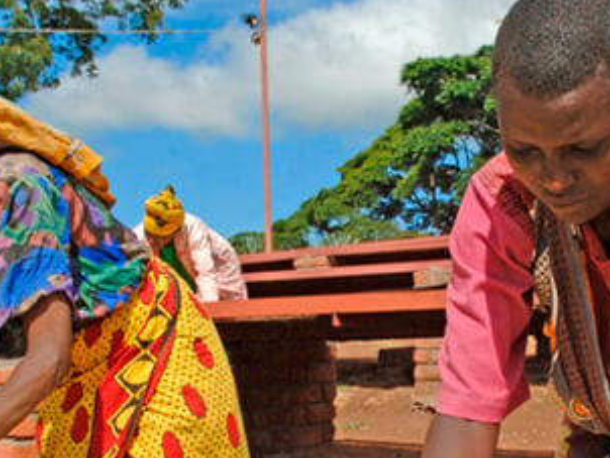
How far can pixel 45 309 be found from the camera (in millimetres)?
2174

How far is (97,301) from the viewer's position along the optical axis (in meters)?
2.38

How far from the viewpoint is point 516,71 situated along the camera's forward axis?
52.0 inches

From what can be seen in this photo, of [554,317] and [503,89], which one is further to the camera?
[554,317]

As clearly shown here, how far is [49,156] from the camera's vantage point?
239 centimetres

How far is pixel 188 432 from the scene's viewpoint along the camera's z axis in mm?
2494

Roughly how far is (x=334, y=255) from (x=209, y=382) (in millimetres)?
3619

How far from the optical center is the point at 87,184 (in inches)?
98.2

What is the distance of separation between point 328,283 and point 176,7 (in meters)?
14.4

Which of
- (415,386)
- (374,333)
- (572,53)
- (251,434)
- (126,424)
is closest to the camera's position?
(572,53)

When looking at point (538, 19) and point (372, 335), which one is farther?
point (372, 335)

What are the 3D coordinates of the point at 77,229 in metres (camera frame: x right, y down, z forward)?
(-0.52, 0.00, 2.36)

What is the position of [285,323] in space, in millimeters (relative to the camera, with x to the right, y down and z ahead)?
(-90, 451, 4777)

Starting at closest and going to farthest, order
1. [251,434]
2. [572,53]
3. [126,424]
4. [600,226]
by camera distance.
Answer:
[572,53] < [600,226] < [126,424] < [251,434]

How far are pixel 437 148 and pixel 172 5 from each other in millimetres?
7566

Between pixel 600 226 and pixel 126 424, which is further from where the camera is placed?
pixel 126 424

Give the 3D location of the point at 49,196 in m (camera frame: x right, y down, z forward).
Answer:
(-0.56, -0.07, 2.27)

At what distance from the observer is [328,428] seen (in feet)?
19.7

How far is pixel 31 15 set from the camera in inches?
681

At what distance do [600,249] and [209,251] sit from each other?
130 inches

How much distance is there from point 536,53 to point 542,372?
21.3 ft

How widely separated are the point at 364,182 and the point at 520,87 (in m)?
24.9

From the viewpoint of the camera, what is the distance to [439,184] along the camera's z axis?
24.2 meters
